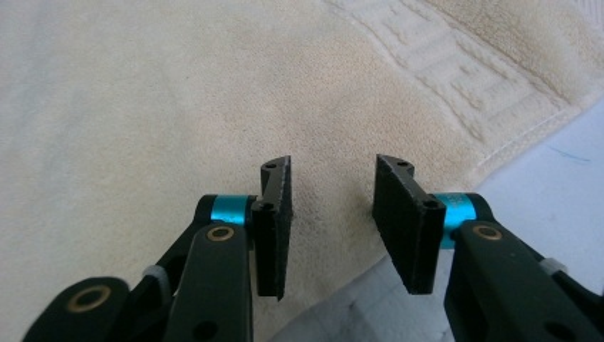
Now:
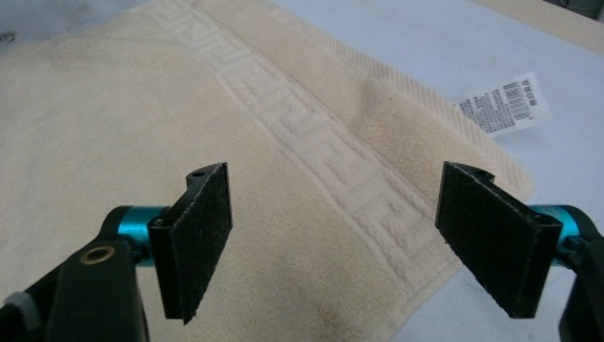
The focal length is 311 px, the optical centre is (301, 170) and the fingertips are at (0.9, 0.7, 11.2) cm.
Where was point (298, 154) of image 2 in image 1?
[350, 12]
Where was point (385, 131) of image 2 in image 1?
out of view
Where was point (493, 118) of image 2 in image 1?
out of view
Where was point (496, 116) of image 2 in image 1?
out of view
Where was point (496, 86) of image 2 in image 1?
out of view
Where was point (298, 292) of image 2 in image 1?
[352, 144]
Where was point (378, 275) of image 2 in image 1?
[448, 134]
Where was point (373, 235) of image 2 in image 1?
[443, 95]
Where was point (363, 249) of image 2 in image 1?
[431, 107]
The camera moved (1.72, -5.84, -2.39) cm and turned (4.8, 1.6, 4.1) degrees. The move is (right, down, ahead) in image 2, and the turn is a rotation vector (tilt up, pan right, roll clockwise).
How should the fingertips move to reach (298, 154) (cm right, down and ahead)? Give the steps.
Same point in image 1: (350, 12)
Lens distortion: small
Without the rotation = (350, 12) rotated by (-4.8, -1.6, -4.1) degrees = (329, 41)
Parallax in y = 41 - 154 = -113 px
Pixels from centre = 41 - 170 = -129 px
Depth = (focal length * move down - pixels from centre * move ahead) / parallax = (311 * (-5.84) - (-129) * (-2.39)) / (-113) = (-1816.24 - 308.31) / (-113) = -2124.55 / (-113) = 18.8 cm
Right of the camera = (x - centre x) * depth / focal length = (298 - 301) * 18.8 / 311 = -0.2 cm
Down from the camera = (y - centre y) * depth / focal length = (154 - 170) * 18.8 / 311 = -1.0 cm
From the fingertips = (right, down, depth) - fingertips = (-0.2, -1.0, 18.8) - (0.9, 0.7, 11.2) = (-1.1, -1.7, 7.6) cm
Between the fingers? no
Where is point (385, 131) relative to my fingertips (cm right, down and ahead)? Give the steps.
Same point in image 1: out of view, so can't triangulate
Depth ≈ 19.0 cm
Right of the camera = (x - centre x) * depth / focal length = (385 - 301) * 19.0 / 311 = 5.1 cm
Down from the camera = (y - centre y) * depth / focal length = (131 - 170) * 19.0 / 311 = -2.4 cm
From the fingertips = (right, down, depth) - fingertips = (5.1, -2.4, 19.0) - (0.9, 0.7, 11.2) = (4.2, -3.1, 7.8) cm
Between the fingers? no
